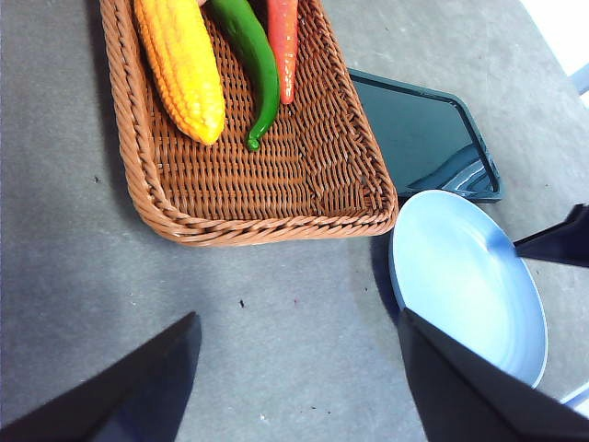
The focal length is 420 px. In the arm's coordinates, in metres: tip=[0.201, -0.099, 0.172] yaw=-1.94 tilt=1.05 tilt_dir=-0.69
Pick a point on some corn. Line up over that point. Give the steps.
Corn: pixel (185, 64)
Spot straight below the gripper: (170, 414)
Error right in the image: about -0.044 m (as if seen from straight overhead; perspective puts the point's pixel right of the landing spot)
Error up in the image: about 0.203 m
Image right, in the arm's axes = (cos(yaw), sin(yaw)) = (cos(-1.94), sin(-1.94)) = (-0.361, -0.933)
Image up, in the arm's axes = (-sin(yaw), cos(yaw)) = (0.933, -0.361)
Move = error right * image right + error up * image up = -0.044 * (-0.361, -0.933) + 0.203 * (0.933, -0.361) = (0.205, -0.032) m
New position = tip + move = (0.201, -0.099) + (0.205, -0.032) = (0.406, -0.131) m
Length of the move = sqrt(0.205^2 + (-0.032)^2) = 0.207 m
Lined up to begin with (within 0.02 m)? 0.207 >= 0.02, so no
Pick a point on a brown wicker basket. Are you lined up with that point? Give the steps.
Brown wicker basket: pixel (268, 197)
Spot straight below the gripper: (170, 414)
Error right in the image: about 0.043 m
Error up in the image: about 0.156 m
Image right, in the arm's axes = (cos(yaw), sin(yaw)) = (cos(-1.94), sin(-1.94)) = (-0.361, -0.933)
Image up, in the arm's axes = (-sin(yaw), cos(yaw)) = (0.933, -0.361)
Move = error right * image right + error up * image up = 0.043 * (-0.361, -0.933) + 0.156 * (0.933, -0.361) = (0.130, -0.096) m
New position = tip + move = (0.201, -0.099) + (0.130, -0.096) = (0.331, -0.195) m
Length of the move = sqrt(0.130^2 + (-0.096)^2) = 0.162 m
Lined up (within 0.02 m)? 0.162 >= 0.02, so no
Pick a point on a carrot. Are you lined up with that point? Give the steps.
Carrot: pixel (283, 41)
Spot straight below the gripper: (170, 414)
Error right in the image: about 0.030 m
Error up in the image: about 0.294 m
Image right, in the arm's axes = (cos(yaw), sin(yaw)) = (cos(-1.94), sin(-1.94)) = (-0.361, -0.933)
Image up, in the arm's axes = (-sin(yaw), cos(yaw)) = (0.933, -0.361)
Move = error right * image right + error up * image up = 0.030 * (-0.361, -0.933) + 0.294 * (0.933, -0.361) = (0.263, -0.134) m
New position = tip + move = (0.201, -0.099) + (0.263, -0.134) = (0.464, -0.233) m
Length of the move = sqrt(0.263^2 + (-0.134)^2) = 0.295 m
Lined up (within 0.02 m)? 0.295 >= 0.02, so no
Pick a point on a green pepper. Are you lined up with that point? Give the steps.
Green pepper: pixel (250, 64)
Spot straight below the gripper: (170, 414)
Error right in the image: about 0.008 m
Error up in the image: about 0.272 m
Image right, in the arm's axes = (cos(yaw), sin(yaw)) = (cos(-1.94), sin(-1.94)) = (-0.361, -0.933)
Image up, in the arm's axes = (-sin(yaw), cos(yaw)) = (0.933, -0.361)
Move = error right * image right + error up * image up = 0.008 * (-0.361, -0.933) + 0.272 * (0.933, -0.361) = (0.251, -0.106) m
New position = tip + move = (0.201, -0.099) + (0.251, -0.106) = (0.452, -0.205) m
Length of the move = sqrt(0.251^2 + (-0.106)^2) = 0.272 m
Lined up (within 0.02 m)? 0.272 >= 0.02, so no
